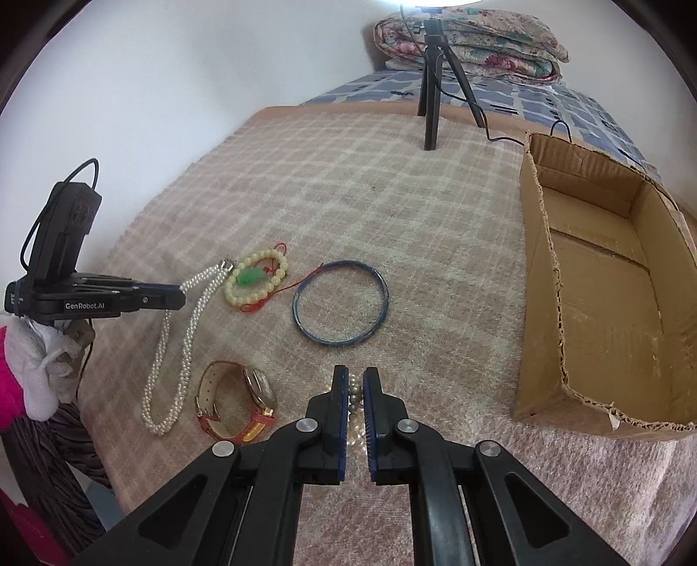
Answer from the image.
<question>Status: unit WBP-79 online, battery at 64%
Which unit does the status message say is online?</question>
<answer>WBP-79</answer>
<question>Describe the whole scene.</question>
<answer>A checked, beige-brown cloth covers a surface that holds a few accessories, including a beaded bracelet, a dark bangle, a white bead necklace and a watch. An open, empty cardboard box sits on the right, and a black gripper reaches in from the left while another shows at the bottom. Behind them are a black tripod and folded floral bedding against a pale wall.</answer>
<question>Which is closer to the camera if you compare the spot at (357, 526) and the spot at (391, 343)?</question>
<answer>the spot at (357, 526)</answer>
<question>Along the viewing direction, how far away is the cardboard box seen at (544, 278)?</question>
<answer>about 0.113 m</answer>
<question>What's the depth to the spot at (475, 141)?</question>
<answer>about 0.293 m</answer>
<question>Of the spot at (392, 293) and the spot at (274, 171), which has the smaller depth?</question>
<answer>the spot at (392, 293)</answer>
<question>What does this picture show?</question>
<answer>Two grippers are working over a cloth-covered surface with some jewelry, a watch and an open cardboard box on it.</answer>
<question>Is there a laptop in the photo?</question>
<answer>No, there isn't.</answer>
